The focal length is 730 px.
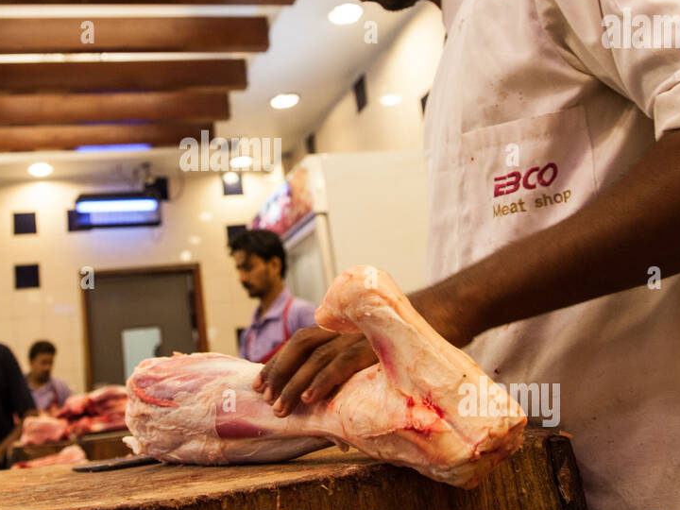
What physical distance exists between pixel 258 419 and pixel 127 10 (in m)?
4.82

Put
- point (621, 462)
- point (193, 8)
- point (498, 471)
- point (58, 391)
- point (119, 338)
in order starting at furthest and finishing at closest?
point (119, 338)
point (58, 391)
point (193, 8)
point (621, 462)
point (498, 471)

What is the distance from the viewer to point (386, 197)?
525cm

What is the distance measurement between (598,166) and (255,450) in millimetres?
692

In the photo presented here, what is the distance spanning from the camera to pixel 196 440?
1246 mm

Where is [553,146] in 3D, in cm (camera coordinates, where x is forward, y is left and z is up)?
(119, -32, 17)

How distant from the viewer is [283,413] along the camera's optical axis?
1113 millimetres

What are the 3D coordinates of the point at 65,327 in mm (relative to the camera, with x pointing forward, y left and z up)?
(7613, 2935, -784)

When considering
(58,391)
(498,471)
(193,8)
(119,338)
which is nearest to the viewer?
(498,471)

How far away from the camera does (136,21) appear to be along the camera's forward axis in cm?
501

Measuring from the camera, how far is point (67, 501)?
3.01ft

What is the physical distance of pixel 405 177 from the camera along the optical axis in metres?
5.34

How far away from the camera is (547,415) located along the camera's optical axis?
1178 mm

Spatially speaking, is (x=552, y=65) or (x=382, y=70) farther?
(x=382, y=70)

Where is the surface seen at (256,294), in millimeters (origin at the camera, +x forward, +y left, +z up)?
(4542, 523, -241)

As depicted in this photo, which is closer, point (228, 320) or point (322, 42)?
point (322, 42)

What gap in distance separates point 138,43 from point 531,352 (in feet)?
14.6

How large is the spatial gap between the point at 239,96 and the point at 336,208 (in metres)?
2.32

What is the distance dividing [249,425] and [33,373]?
6053 mm

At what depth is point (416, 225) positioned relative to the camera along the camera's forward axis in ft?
17.5

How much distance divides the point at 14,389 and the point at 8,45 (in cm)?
232

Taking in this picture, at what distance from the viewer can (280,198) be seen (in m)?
6.03

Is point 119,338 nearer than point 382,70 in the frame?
No
